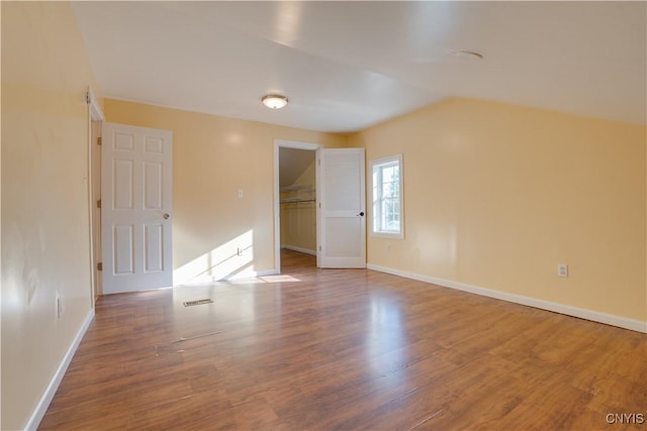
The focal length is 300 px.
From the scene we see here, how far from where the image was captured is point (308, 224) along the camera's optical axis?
23.2ft

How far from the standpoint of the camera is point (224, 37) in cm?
235

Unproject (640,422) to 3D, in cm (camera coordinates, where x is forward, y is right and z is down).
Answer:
(135, 141, 92)

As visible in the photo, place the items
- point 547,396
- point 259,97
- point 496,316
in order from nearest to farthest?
point 547,396, point 496,316, point 259,97

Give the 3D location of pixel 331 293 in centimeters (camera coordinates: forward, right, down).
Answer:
(354, 9, 90)

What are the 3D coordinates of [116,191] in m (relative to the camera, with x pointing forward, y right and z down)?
(3.52, -2.39, -0.28)

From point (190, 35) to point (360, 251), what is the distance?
3.76 meters

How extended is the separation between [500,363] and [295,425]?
4.33 feet

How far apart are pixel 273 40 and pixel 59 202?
5.84ft

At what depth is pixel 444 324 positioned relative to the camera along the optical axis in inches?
99.0

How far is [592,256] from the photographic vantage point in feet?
8.61

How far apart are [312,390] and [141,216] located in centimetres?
308

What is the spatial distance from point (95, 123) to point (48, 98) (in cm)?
214

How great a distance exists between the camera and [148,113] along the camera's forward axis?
3.83 metres

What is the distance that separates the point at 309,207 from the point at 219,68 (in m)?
4.45

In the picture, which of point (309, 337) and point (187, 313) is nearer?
point (309, 337)

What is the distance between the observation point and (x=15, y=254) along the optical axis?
1205mm

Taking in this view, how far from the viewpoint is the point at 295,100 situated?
368 cm

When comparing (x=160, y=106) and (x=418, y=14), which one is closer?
(x=418, y=14)

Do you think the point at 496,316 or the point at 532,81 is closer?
the point at 532,81

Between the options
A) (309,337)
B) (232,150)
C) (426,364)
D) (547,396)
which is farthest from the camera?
(232,150)

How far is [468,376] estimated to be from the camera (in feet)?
5.65

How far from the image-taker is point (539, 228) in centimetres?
296
